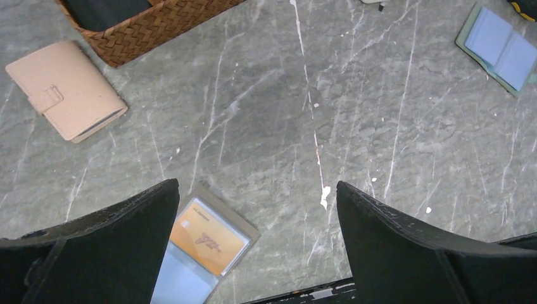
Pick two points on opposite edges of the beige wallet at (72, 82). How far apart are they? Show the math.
Actual size ~ 8.2 cm
Opposite edges: (37, 111), (95, 65)
Apparent size = sqrt((95 - 37)**2 + (111 - 65)**2) = 74 px
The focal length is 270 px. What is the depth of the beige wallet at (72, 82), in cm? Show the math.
Distance = focal length * actual size / apparent size = 270 * 8.2 / 74 = 29.9 cm
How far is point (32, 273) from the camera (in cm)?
5.7
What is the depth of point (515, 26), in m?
0.493
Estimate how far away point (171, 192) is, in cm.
13.7
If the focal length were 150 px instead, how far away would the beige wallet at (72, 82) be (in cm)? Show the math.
Distance = focal length * actual size / apparent size = 150 * 8.2 / 74 = 16.6 cm
